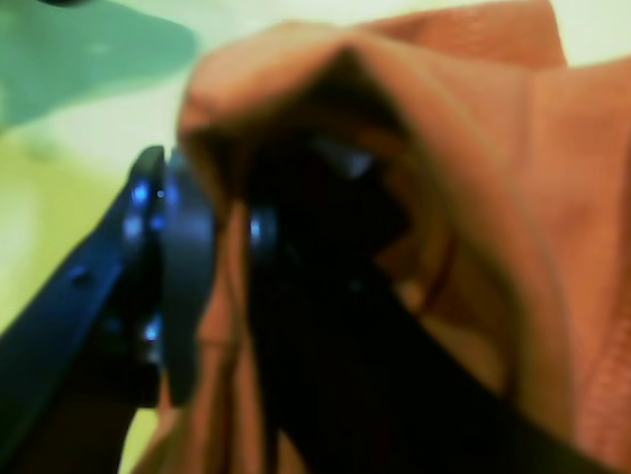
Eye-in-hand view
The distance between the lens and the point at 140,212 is 9 centimeters.
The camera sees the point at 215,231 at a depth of 10 centimeters.
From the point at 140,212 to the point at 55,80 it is 17 centimeters.
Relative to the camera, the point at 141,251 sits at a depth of 9 centimeters.
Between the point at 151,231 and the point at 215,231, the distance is 1 centimeter.
